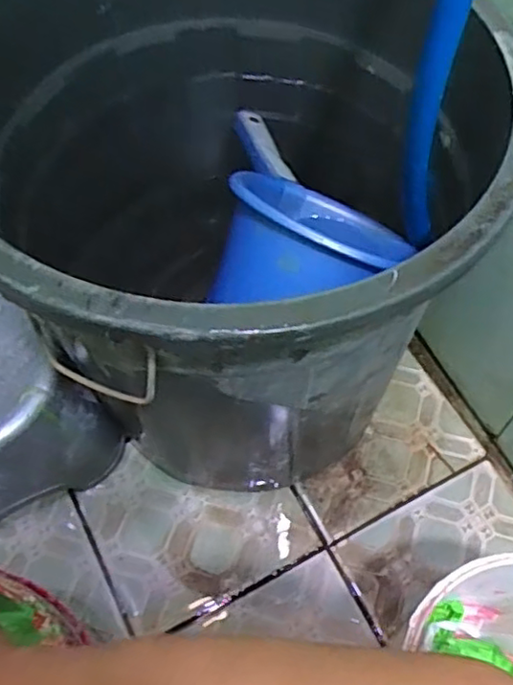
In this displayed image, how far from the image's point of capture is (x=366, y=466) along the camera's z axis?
0.68 metres

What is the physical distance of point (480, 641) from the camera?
0.53 m

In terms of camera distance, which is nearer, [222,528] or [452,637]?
[452,637]

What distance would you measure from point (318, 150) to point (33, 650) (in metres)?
0.51

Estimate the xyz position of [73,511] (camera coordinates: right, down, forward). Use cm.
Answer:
(-18.8, 17.5, 67.3)

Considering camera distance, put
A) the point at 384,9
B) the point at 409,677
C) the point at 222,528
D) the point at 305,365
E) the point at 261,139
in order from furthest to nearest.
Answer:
the point at 222,528, the point at 261,139, the point at 384,9, the point at 305,365, the point at 409,677

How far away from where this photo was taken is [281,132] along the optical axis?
0.66 metres

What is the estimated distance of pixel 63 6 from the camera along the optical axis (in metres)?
0.58

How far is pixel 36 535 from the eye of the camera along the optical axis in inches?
26.11

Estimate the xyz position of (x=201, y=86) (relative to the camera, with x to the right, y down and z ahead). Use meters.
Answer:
(-0.049, -0.237, 0.645)

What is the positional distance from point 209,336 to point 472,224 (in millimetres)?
157

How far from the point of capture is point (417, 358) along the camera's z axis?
742 millimetres

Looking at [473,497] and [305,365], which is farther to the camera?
[473,497]

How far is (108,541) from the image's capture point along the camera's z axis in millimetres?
656

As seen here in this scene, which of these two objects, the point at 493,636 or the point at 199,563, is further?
the point at 199,563

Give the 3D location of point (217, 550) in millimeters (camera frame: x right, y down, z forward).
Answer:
(-38, 209, 636)

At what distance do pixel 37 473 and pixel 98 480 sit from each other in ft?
0.23

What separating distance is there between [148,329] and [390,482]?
1.386ft

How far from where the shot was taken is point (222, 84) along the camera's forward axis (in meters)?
0.65

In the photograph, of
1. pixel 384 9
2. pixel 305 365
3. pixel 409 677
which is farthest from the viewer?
pixel 384 9

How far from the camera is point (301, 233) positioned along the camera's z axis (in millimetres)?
406

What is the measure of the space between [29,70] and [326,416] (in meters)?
0.35

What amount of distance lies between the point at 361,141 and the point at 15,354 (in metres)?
0.37
